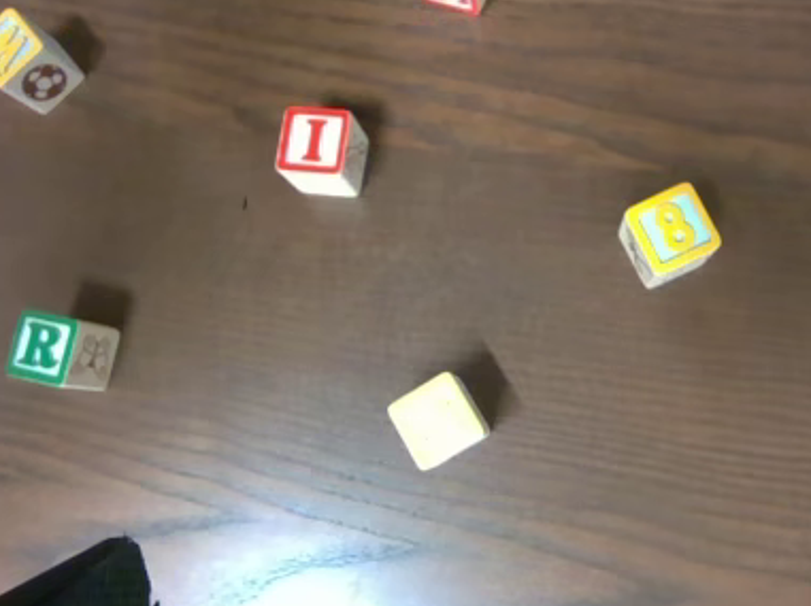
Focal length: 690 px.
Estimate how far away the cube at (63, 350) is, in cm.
29.2
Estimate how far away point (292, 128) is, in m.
0.300
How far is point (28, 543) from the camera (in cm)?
32.1
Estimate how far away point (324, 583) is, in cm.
30.2
